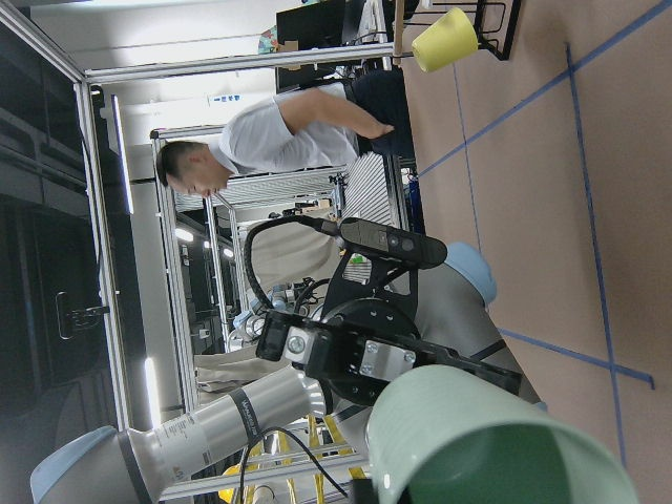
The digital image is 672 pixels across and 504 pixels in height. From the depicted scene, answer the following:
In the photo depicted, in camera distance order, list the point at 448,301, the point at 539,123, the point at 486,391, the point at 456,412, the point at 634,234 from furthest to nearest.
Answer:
the point at 539,123, the point at 634,234, the point at 448,301, the point at 486,391, the point at 456,412

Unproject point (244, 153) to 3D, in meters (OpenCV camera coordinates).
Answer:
(-0.300, -0.311, 1.563)

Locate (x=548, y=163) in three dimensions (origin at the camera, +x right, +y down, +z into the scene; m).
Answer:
(0.318, -0.131, 0.732)

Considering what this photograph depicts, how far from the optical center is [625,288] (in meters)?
0.601

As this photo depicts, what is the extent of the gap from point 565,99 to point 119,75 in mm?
1202

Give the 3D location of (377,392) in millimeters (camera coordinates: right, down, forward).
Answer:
(24, 85, 292)

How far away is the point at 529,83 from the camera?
2.477ft

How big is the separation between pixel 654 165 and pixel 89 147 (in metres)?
1.370

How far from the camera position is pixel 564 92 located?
0.669m

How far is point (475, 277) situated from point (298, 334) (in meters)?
0.224

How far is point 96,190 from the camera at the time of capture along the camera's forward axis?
138.3cm

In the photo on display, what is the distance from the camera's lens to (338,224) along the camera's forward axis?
0.335 meters

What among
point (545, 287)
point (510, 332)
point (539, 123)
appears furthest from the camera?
point (510, 332)

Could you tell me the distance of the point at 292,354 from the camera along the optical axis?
0.281 meters

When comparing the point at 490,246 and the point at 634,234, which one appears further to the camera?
the point at 490,246

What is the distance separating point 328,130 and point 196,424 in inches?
49.97

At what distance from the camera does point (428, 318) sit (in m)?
0.430

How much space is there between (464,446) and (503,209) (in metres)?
0.739

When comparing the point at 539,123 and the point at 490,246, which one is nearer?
the point at 539,123

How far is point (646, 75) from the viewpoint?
51.7 centimetres

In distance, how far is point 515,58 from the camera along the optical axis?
31.03 inches

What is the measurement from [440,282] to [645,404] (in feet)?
1.168

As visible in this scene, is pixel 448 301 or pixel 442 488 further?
pixel 448 301
